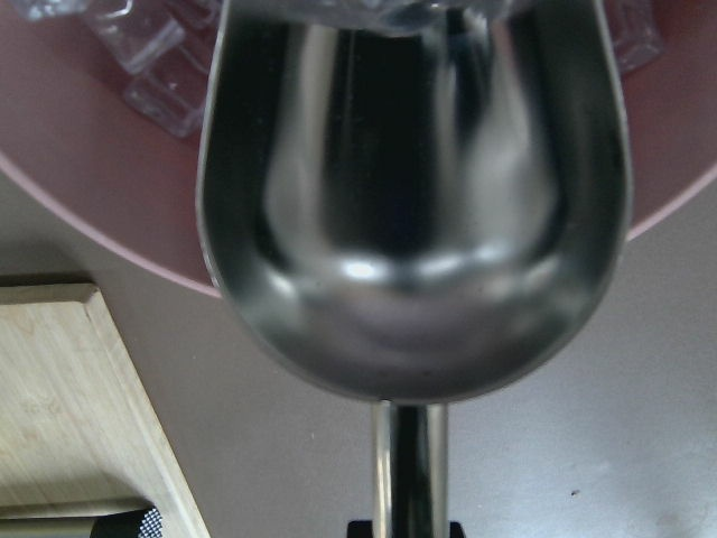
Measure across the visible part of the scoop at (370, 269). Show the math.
Actual size ~ 10.1 cm
Opposite edges: (208, 269), (613, 269)
Size in pixels = 613 - 208 = 405 px
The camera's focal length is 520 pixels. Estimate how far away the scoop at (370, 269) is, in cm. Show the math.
Depth = focal length * actual size / size in pixels = 520 * 10.1 / 405 = 13.0 cm
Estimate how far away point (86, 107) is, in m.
0.14
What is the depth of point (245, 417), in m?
0.32
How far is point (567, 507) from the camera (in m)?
0.38
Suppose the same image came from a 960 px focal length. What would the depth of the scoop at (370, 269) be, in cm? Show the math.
Depth = focal length * actual size / size in pixels = 960 * 10.1 / 405 = 23.9 cm
